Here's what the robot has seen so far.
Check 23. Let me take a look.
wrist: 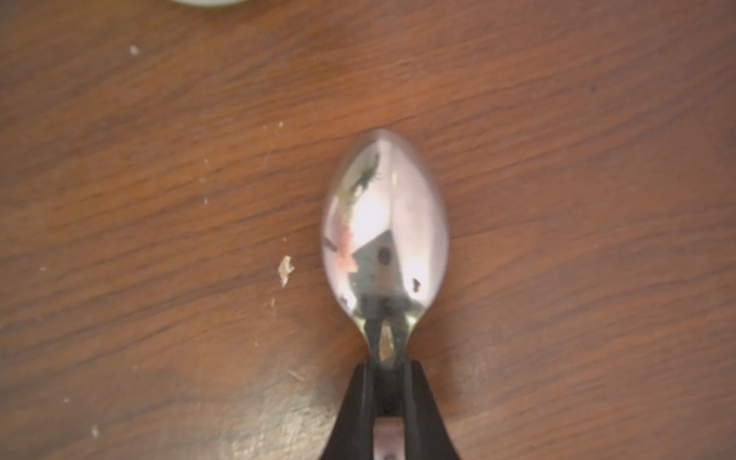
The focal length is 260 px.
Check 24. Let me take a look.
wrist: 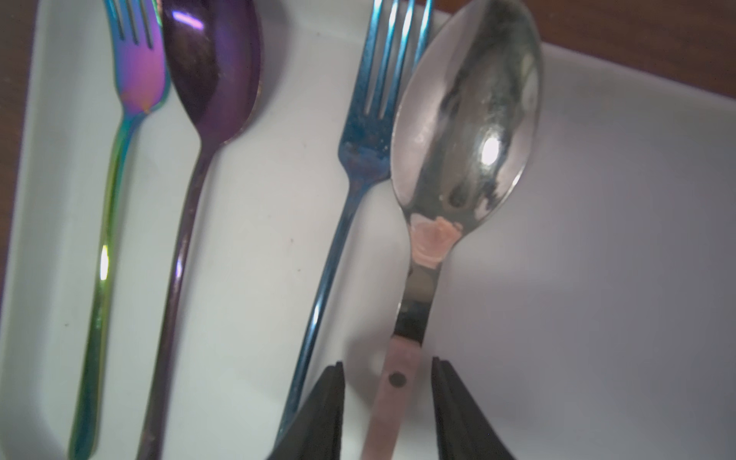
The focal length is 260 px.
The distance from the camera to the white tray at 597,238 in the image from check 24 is 8.9 cm.
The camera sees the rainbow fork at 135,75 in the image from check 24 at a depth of 9.9 cm.
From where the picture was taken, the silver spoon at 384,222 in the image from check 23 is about 7.9 cm away.
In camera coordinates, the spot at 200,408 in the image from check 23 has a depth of 9.8 cm.
